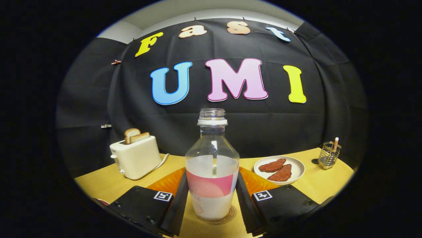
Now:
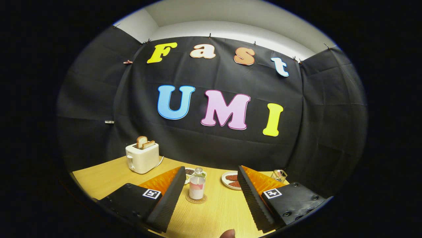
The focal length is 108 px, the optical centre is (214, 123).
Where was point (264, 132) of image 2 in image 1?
[290, 98]
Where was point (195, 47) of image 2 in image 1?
[182, 30]
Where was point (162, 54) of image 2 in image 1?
[149, 44]
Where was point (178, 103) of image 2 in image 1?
[176, 84]
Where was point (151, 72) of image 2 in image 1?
[140, 62]
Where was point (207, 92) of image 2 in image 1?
[207, 63]
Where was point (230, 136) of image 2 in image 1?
[249, 109]
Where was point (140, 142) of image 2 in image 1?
[129, 136]
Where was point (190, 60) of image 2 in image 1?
[180, 41]
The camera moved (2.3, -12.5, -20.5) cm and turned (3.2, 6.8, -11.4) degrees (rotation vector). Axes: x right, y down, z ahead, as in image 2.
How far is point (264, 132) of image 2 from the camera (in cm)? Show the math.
In image 1: (290, 98)
Lens distortion: too large to triangulate
Depth by eye ≈ 78.7 cm
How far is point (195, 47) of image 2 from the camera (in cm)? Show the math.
In image 1: (182, 30)
Lens distortion: too large to triangulate
Depth by eye ≈ 78.8 cm
